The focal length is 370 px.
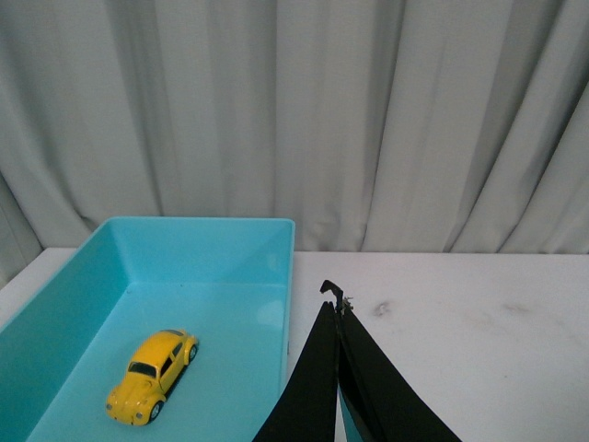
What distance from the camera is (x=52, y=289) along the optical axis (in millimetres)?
359

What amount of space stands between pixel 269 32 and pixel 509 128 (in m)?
0.32

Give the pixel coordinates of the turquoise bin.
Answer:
(198,236)

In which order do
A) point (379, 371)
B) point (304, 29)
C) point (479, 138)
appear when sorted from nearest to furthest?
point (379, 371), point (304, 29), point (479, 138)

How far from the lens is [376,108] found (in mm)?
453

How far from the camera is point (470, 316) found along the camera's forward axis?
46.8 cm

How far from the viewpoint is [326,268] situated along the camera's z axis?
1.801 feet

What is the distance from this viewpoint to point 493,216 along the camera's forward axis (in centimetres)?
53.5

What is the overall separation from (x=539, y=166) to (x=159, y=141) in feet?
1.66

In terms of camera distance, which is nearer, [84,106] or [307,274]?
[84,106]

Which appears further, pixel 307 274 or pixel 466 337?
pixel 307 274

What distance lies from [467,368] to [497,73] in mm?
338

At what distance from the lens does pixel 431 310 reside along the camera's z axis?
0.48 metres

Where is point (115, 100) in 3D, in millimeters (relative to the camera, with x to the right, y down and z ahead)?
(-208, -146, 425)

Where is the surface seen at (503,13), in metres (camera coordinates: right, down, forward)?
(0.219, -0.223, 0.380)

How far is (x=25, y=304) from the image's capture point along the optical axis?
1.072ft

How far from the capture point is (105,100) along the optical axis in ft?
1.40

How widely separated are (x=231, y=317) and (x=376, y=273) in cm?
22.2

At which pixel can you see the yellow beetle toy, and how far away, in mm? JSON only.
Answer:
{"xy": [153, 374], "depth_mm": 340}
